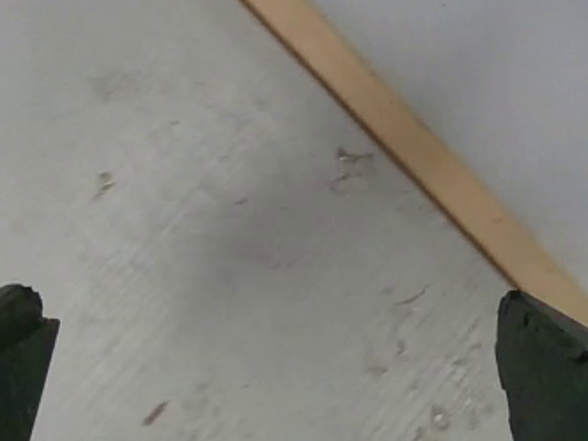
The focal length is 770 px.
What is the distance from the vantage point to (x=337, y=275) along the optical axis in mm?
300

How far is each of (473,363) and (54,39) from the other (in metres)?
0.21

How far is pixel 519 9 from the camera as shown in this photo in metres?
0.29

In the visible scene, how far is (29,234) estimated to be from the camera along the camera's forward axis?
0.30 m

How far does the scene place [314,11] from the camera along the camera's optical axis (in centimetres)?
29.0

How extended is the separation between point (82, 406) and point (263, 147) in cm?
12.4

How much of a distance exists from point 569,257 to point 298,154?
11.4 centimetres

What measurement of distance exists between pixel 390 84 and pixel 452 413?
13.2cm

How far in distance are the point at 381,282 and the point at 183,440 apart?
0.10 m

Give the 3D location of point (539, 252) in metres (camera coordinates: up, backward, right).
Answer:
(-0.012, -0.297, 0.095)

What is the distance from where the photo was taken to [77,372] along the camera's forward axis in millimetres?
301

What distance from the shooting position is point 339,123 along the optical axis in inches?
11.69

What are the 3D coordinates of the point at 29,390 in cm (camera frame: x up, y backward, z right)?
(-3.1, -13.8, -4.8)

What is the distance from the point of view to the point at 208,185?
298 millimetres

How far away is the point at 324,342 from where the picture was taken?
30.2 cm

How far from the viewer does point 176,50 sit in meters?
0.29

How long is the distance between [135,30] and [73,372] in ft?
0.44

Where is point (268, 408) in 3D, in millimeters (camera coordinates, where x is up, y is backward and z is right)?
(-74, -303, -10)
